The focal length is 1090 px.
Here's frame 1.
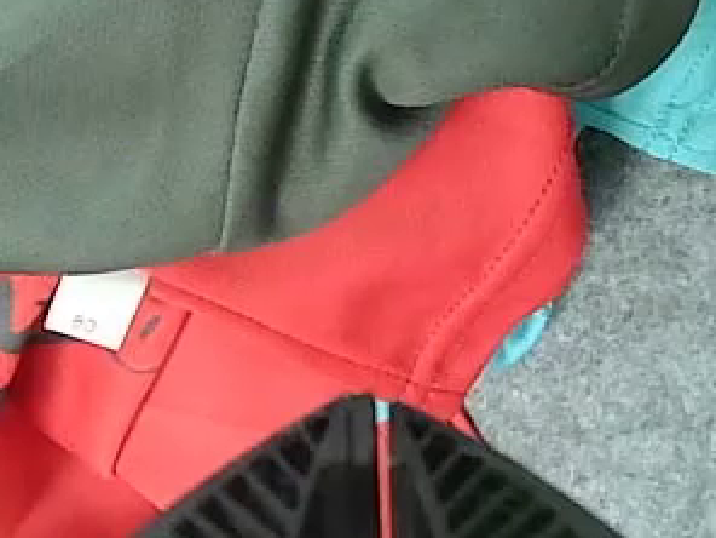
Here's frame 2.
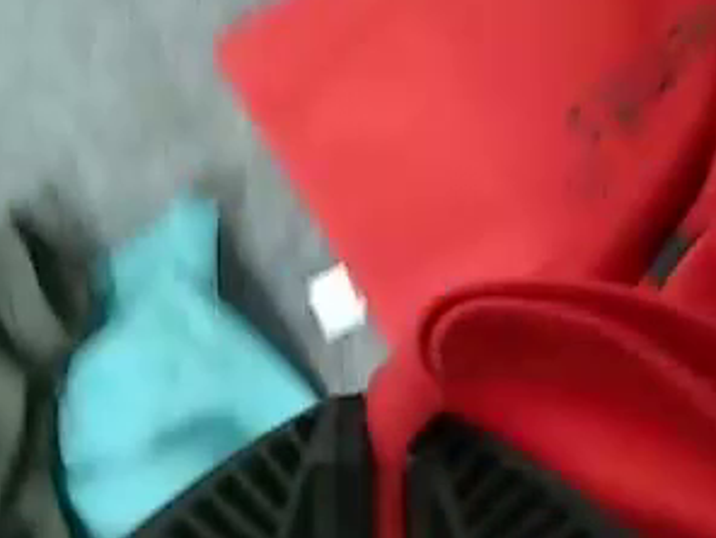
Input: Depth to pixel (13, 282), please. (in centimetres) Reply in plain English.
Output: That's 31.4 centimetres.
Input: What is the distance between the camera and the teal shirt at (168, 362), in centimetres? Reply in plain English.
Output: That's 29.4 centimetres.
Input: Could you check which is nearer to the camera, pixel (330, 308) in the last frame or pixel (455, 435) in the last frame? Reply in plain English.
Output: Pixel (455, 435) in the last frame is nearer the lens.
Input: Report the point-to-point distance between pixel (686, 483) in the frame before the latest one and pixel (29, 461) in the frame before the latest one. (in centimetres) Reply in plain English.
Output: It's about 15.7 centimetres.
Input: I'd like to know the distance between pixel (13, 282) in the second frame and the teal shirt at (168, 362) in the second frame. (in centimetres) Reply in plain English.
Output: roughly 5.5 centimetres
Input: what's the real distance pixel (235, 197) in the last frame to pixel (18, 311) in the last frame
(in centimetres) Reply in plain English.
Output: Just about 6.7 centimetres.
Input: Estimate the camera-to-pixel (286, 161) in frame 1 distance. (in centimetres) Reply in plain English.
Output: Somewhere near 19.6 centimetres.
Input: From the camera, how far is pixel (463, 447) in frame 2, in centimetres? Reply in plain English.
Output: I'd say 12.6 centimetres.
